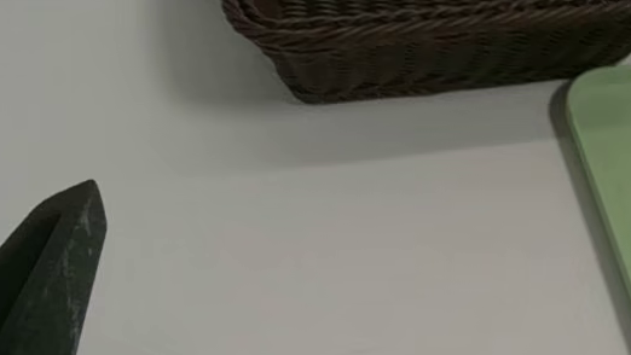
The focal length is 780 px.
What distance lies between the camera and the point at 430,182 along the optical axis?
0.483 metres

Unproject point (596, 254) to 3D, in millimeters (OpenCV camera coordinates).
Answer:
(165, 45, 450)

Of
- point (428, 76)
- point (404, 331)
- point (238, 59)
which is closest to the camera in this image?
point (404, 331)

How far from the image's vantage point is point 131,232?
0.470 m

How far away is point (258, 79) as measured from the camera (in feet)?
1.766

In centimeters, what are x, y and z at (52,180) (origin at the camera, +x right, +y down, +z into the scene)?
(-16.5, 0.3, 49.5)

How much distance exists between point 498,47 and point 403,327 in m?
0.177

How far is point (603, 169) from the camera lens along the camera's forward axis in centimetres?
48.1

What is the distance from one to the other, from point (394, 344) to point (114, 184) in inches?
7.99

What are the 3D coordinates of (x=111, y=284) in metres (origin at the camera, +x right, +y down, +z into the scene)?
(-0.117, 0.062, 0.450)

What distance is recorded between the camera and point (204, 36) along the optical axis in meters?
0.566

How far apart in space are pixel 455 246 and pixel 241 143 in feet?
0.502

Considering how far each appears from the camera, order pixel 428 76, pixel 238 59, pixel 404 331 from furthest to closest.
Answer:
1. pixel 238 59
2. pixel 428 76
3. pixel 404 331

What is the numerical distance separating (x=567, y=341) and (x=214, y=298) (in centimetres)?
19.8

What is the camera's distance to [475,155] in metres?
0.494

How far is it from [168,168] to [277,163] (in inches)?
2.71

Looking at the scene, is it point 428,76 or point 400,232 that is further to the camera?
point 428,76

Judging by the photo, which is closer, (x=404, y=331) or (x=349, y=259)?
(x=404, y=331)

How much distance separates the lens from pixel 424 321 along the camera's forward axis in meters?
0.427

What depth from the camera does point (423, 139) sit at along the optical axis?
50.4cm

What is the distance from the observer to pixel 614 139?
0.495 m

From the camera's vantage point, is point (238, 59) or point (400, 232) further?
point (238, 59)

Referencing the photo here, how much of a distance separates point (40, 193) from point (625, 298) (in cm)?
35.6
